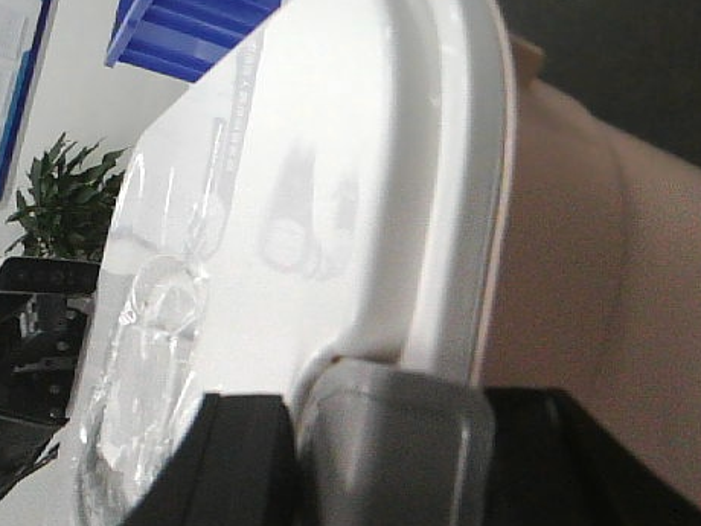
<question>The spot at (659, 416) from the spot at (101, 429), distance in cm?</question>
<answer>Looks like 14.7 cm.</answer>
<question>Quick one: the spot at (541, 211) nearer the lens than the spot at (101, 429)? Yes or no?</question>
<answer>yes</answer>
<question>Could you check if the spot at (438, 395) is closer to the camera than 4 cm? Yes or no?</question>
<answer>no</answer>
